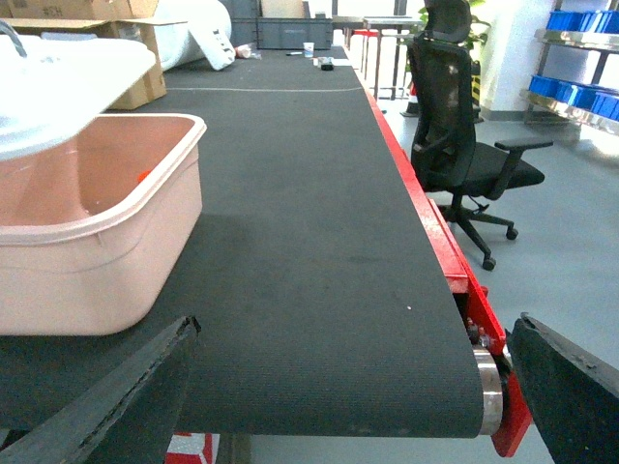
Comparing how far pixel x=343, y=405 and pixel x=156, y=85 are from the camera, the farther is pixel x=156, y=85.
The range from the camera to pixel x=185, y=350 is 9.7 cm.
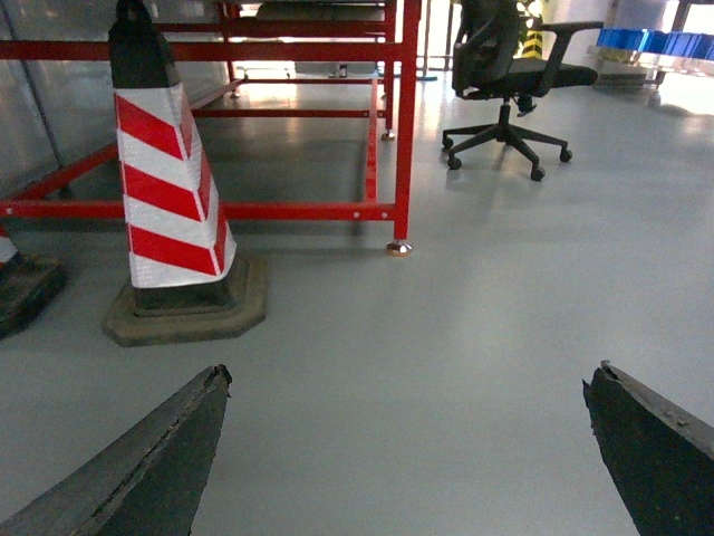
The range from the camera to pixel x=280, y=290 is 119.1 cm.
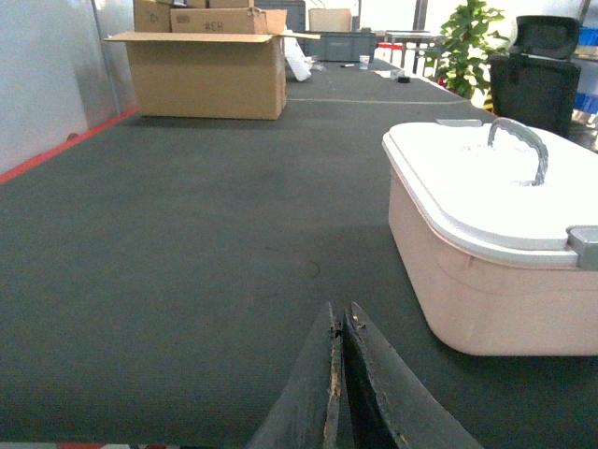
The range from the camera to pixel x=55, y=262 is 50.6 cm.
